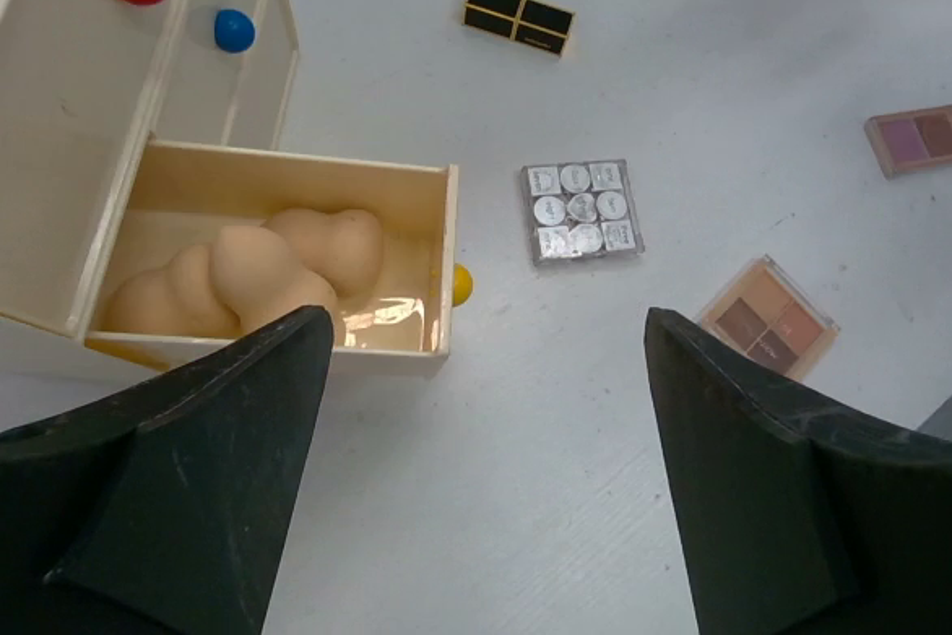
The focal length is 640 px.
**Does the peach-brown palette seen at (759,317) lie within pixel columns 0 to width / 2?**
no

**After a 90-degree counterclockwise rotation of the image, is the yellow knob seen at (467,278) positioned above or below the peach-brown palette?**
below

**Towing the yellow knob and the peach-brown palette away from the lens together, is the yellow knob the trailing one?**
yes

